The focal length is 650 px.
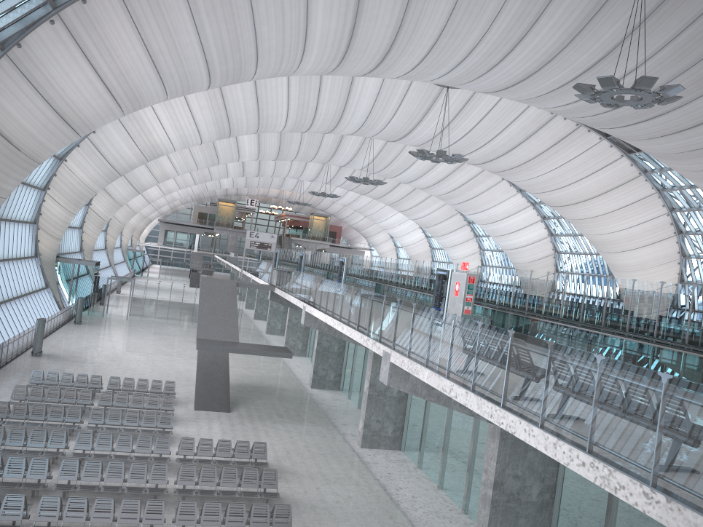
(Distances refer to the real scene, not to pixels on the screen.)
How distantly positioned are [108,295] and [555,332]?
142 feet

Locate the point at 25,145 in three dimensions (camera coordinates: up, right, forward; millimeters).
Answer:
(4792, -13181, 26183)

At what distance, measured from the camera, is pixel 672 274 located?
53.7 metres

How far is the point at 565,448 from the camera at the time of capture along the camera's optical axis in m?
7.26

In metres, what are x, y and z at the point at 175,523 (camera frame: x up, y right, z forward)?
(-5.72, -3.87, 14.23)

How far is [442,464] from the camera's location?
2047cm

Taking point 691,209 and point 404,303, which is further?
point 691,209

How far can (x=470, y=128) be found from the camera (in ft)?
156

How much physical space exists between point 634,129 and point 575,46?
924 centimetres

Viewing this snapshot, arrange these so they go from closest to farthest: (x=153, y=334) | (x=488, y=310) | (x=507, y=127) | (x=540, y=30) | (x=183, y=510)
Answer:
(x=183, y=510) < (x=488, y=310) < (x=540, y=30) < (x=153, y=334) < (x=507, y=127)

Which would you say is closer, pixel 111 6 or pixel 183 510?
pixel 183 510

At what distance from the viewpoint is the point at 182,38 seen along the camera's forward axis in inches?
996

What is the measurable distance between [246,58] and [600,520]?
2265cm

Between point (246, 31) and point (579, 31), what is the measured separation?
47.1 feet

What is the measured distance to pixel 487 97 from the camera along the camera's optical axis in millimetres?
44415

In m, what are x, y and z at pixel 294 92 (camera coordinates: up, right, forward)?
(11.48, -3.80, 43.18)

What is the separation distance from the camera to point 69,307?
45296mm

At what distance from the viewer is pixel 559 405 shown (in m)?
7.46

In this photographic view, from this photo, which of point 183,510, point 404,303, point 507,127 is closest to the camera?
point 404,303

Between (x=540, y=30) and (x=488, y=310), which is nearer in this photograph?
(x=488, y=310)

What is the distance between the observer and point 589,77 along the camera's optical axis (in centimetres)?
3140

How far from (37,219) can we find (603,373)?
42.6m

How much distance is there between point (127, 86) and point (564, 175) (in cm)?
3556
